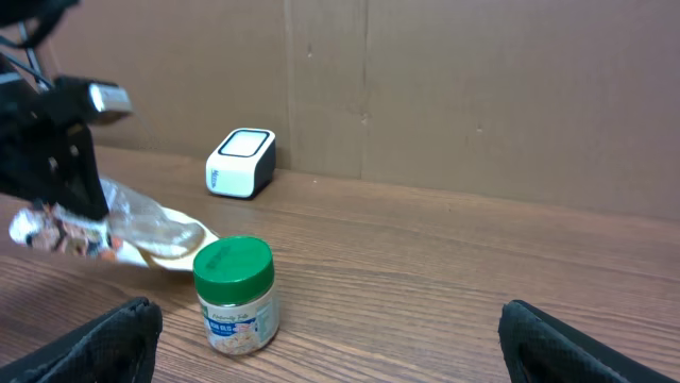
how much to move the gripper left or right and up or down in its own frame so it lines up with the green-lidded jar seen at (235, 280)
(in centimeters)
8.0 left; 10.3 down
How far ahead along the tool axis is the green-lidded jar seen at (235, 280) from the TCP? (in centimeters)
14.1
